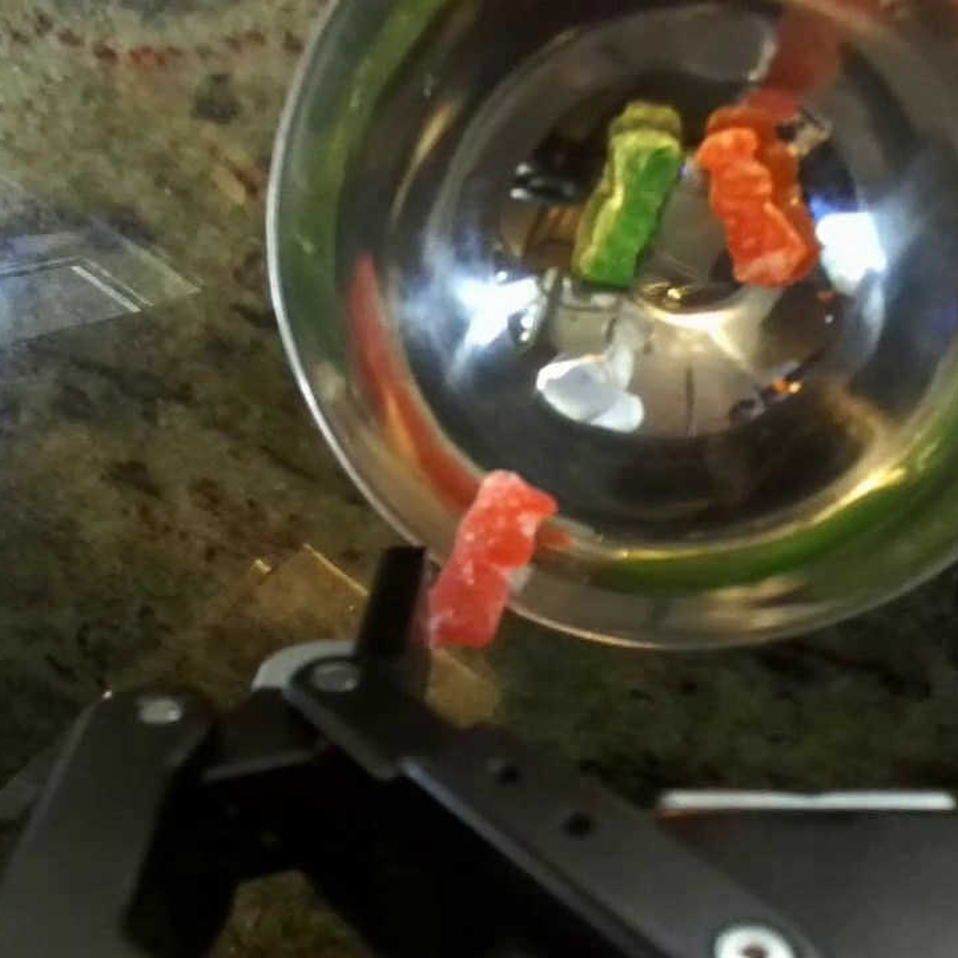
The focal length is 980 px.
### Ignore everything else; how wide is the green gummy bear seen at <631, 200>? I need it in mm. Roughly is fine. Don't use digits.
thirteen millimetres

### How big is the green gummy bear seen at <631, 200> along its longest side? I need it in mm. Roughly is fine. Don't use digits.
thirty millimetres

### How far away does the orange gummy bear seen at <763, 206> sit from the point where this was shot? I need it in mm. Roughly is fine. Don't use digits.
one hundred seventy-nine millimetres

